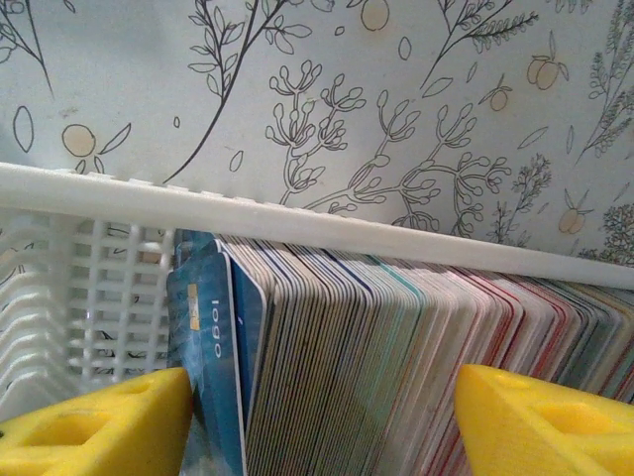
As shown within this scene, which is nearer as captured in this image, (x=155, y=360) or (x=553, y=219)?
(x=155, y=360)

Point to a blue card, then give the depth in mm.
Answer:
(204, 367), 89 mm

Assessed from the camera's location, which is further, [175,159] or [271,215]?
[175,159]

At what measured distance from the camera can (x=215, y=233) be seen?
84 millimetres

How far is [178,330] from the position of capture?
11.1 cm

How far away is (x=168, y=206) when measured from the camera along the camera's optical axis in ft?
0.249

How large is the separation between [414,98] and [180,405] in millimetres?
110

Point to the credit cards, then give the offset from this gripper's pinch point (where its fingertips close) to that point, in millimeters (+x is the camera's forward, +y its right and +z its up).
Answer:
(396, 348), offset (-5, 16, 10)

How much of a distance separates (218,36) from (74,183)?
0.058 metres

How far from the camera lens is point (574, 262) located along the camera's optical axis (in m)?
0.118

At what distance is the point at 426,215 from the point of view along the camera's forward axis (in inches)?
5.72

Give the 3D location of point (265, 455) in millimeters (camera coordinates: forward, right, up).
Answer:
(86, -12, -49)

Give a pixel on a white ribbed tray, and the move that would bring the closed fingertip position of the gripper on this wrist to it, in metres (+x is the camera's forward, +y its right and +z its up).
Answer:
[296, 223], offset (-0.008, -0.006, 0.039)

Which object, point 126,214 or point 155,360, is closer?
point 126,214

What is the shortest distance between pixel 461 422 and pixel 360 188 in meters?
0.076

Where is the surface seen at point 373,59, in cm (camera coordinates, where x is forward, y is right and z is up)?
(11.6, 1.6, 5.4)

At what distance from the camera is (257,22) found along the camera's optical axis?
0.103m

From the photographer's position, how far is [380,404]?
9.4cm

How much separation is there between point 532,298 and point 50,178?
4.46 inches

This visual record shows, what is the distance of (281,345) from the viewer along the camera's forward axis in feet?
0.253
